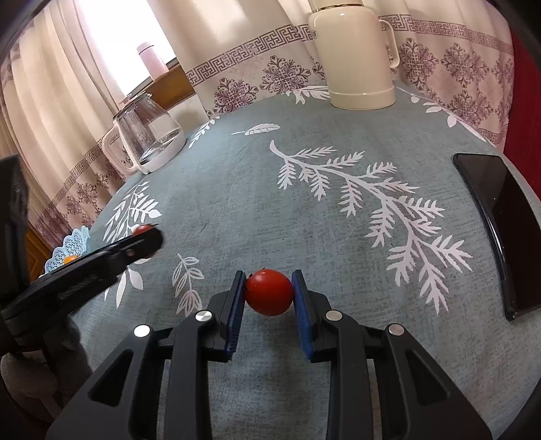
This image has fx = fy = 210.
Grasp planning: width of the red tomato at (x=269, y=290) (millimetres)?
28mm.
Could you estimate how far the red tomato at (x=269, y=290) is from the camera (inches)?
4in.
